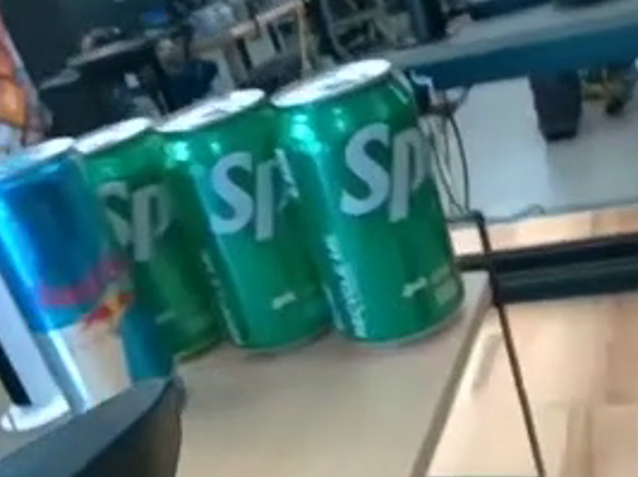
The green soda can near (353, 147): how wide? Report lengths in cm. I'd put it at 6.2 centimeters.
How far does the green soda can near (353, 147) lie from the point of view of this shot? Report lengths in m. I'd say 0.324 meters.
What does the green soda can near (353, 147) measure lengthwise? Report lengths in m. 0.124 meters.
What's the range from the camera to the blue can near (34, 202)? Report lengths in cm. Its depth is about 31.1 centimeters.
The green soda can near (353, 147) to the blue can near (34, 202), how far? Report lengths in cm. I'd say 13.1 centimeters.
